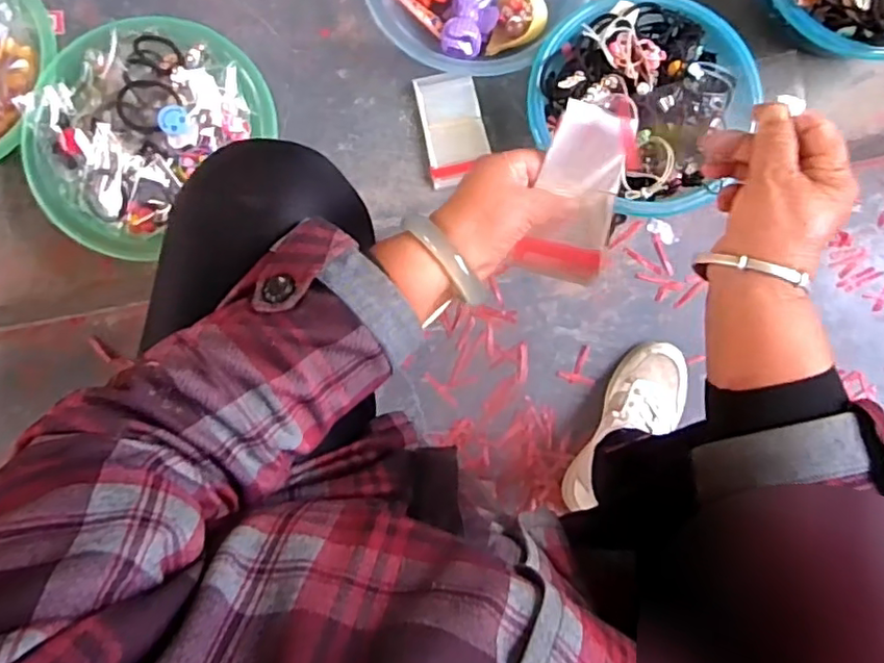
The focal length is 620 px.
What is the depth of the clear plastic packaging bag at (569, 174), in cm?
43.4
